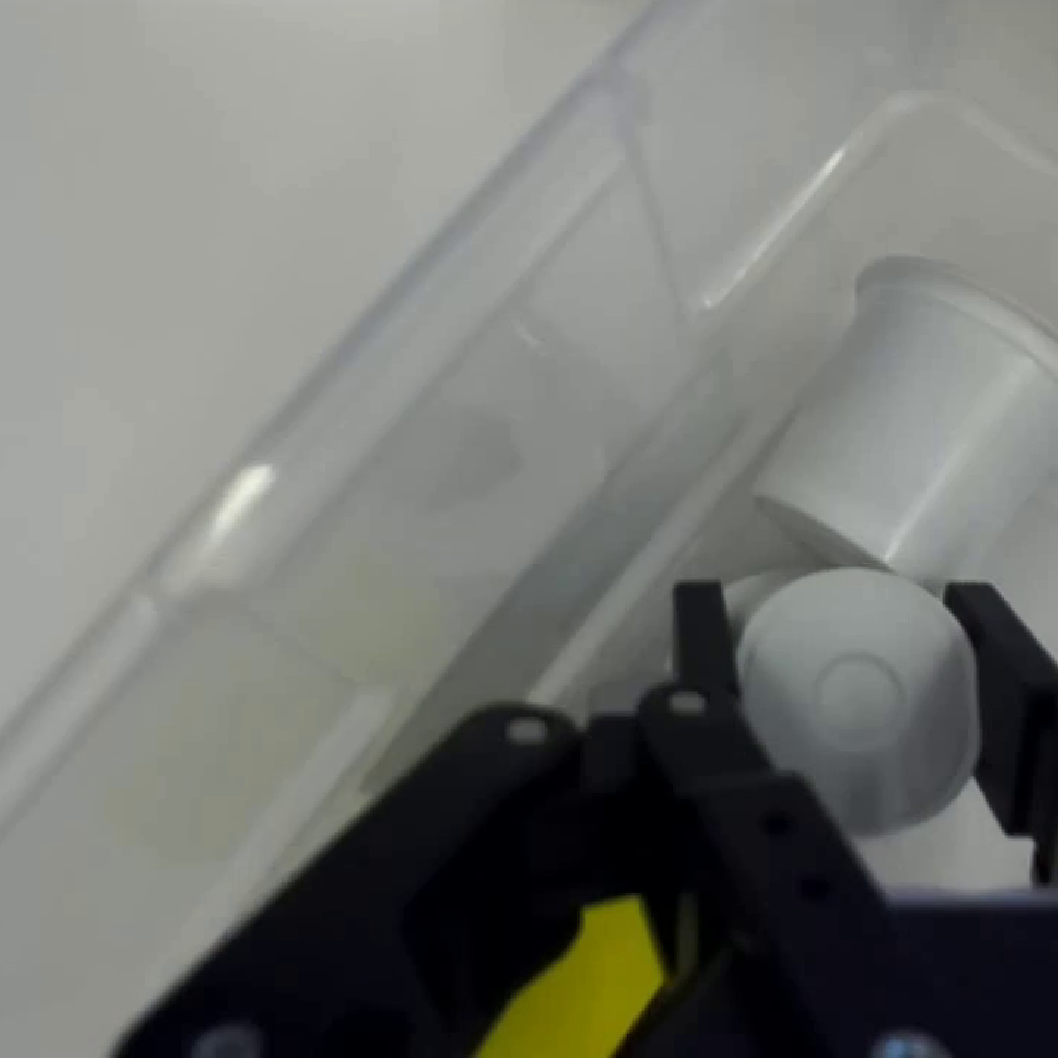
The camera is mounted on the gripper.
The white cup at (951, 401) sits 16.9 centimeters from the camera.
To grasp the white cup at (951, 401), the gripper must open about 3.9 centimeters.
